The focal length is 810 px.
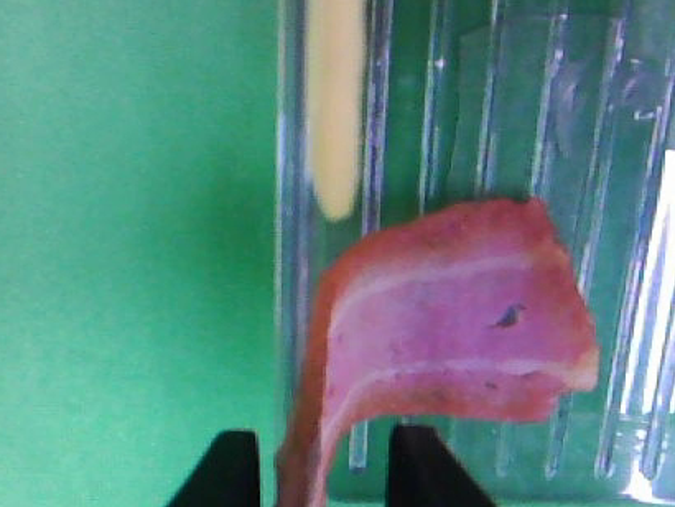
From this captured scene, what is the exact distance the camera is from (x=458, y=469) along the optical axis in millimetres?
102

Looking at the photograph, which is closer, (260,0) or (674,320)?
(260,0)

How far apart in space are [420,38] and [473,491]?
0.088 m

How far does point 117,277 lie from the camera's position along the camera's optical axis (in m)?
0.165

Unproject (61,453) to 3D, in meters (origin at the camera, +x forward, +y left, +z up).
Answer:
(0.177, 0.061, -0.044)

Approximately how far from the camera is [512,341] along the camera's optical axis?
17.0 cm

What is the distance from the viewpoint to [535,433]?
0.594 ft

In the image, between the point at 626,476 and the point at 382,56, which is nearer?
the point at 382,56

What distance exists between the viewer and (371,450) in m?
0.181

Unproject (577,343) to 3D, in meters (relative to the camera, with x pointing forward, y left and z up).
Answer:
(0.171, -0.050, -0.019)

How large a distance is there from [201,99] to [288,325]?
0.162 feet

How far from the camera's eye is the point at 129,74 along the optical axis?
153mm

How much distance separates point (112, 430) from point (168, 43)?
83 millimetres

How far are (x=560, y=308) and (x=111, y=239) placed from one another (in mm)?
93

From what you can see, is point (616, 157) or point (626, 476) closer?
point (616, 157)

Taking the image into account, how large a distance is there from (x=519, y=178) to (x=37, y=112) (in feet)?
0.308

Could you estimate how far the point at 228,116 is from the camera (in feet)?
0.513

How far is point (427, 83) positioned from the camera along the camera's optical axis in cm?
15.5

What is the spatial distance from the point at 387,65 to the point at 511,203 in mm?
36

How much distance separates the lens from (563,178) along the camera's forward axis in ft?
0.533

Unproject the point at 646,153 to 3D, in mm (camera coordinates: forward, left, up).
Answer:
(162, -60, 19)
